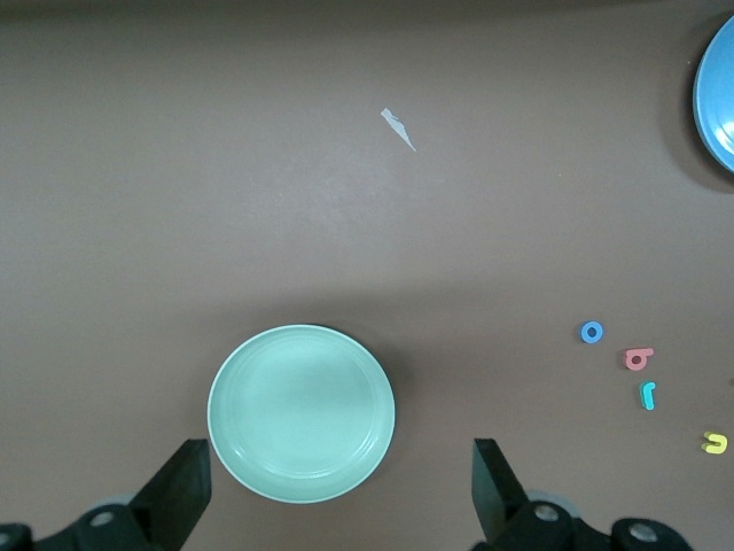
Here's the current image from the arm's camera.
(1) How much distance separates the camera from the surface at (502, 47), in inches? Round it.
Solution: It's about 18 inches away.
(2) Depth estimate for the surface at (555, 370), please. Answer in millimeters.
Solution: Somewhere near 504 millimeters.
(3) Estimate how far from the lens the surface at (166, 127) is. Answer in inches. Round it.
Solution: Its depth is about 18 inches.
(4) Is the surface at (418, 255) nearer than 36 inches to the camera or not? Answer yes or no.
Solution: yes
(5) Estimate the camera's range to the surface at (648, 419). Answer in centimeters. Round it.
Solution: Looks like 51 centimeters.
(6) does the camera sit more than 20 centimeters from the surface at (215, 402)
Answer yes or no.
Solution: yes
